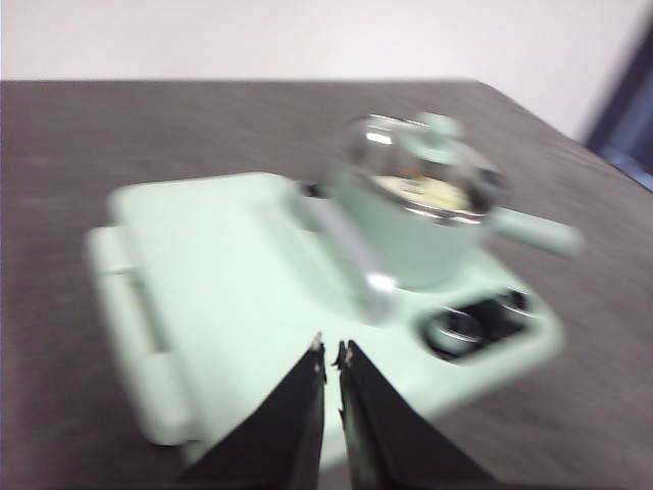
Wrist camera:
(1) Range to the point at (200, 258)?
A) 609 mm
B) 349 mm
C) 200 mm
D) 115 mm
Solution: B
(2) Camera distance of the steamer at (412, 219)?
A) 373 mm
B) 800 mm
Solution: A
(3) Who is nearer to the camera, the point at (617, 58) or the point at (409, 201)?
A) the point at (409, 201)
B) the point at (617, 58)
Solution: A
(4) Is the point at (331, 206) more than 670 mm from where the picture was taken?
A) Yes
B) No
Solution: B
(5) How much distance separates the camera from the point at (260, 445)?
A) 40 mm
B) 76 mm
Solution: B
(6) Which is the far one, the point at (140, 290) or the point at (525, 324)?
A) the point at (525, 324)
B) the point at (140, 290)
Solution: A
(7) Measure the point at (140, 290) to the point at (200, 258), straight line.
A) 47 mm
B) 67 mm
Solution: A
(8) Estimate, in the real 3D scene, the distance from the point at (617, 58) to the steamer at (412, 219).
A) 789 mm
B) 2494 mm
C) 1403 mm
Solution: C
